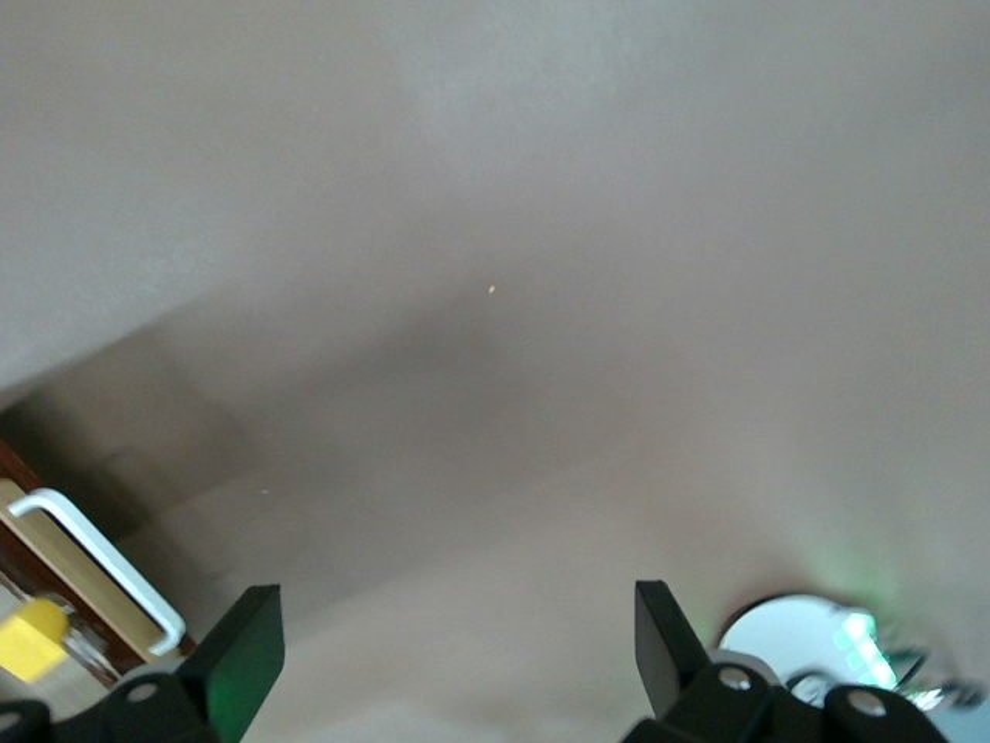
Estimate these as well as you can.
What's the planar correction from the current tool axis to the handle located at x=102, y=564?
It's 29.8 centimetres left and 12.4 centimetres down in the gripper's frame.
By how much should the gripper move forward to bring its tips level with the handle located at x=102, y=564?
That'd be 29.2 centimetres.
